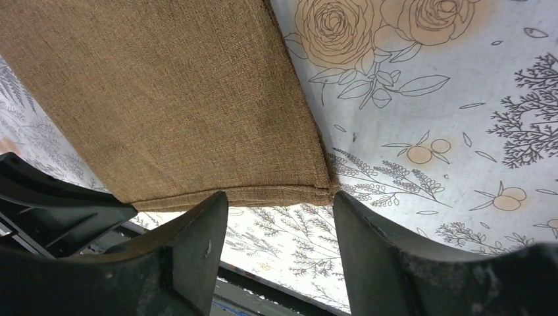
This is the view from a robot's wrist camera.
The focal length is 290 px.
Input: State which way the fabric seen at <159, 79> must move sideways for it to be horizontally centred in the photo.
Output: right
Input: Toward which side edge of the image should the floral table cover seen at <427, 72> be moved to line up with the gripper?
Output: left
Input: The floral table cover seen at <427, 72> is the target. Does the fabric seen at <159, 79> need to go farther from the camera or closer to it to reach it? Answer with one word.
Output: closer
